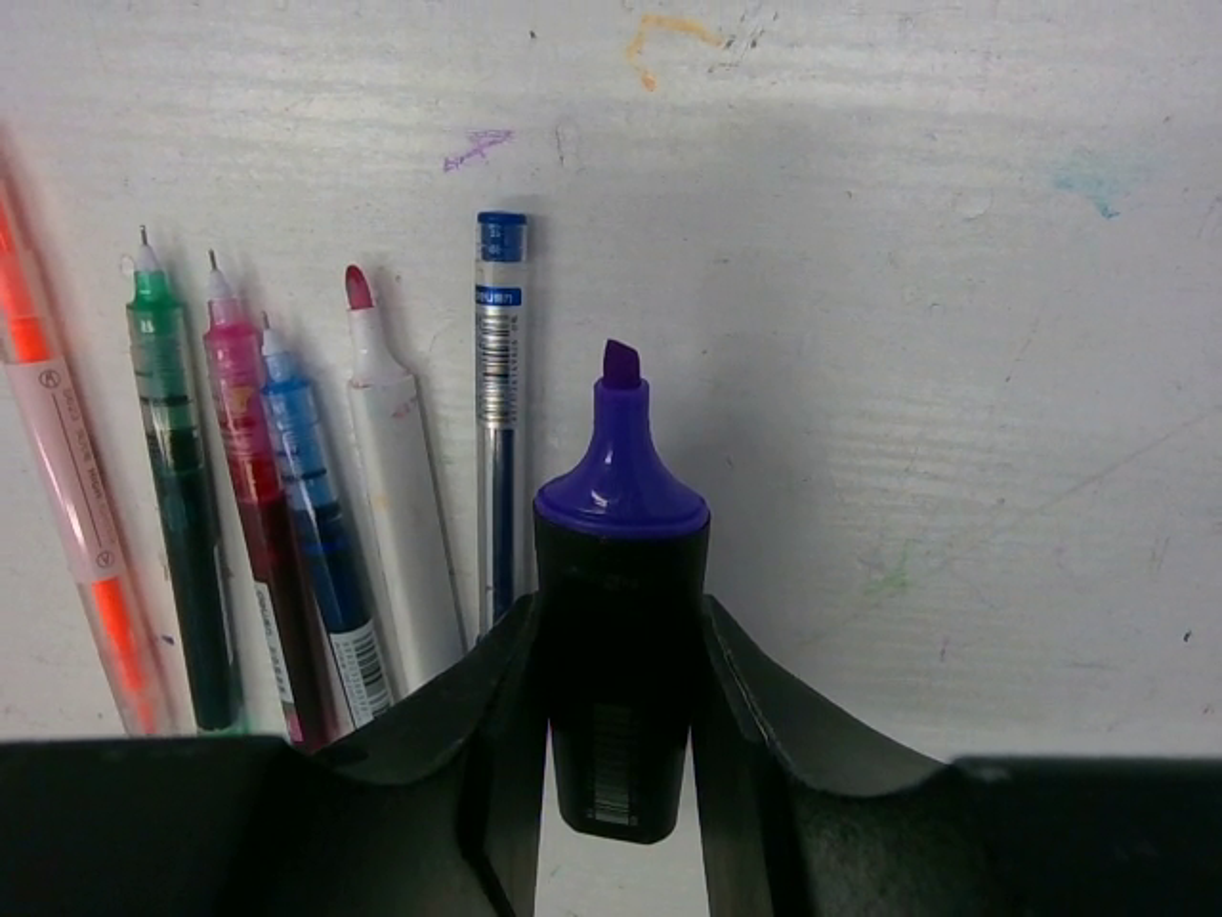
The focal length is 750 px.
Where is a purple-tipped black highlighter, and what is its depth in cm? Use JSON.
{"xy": [621, 526], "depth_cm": 11.2}
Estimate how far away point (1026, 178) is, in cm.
11.7
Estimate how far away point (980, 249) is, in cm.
12.1
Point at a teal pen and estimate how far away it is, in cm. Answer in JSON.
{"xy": [155, 314], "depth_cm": 14.0}
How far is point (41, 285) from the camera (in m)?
0.146
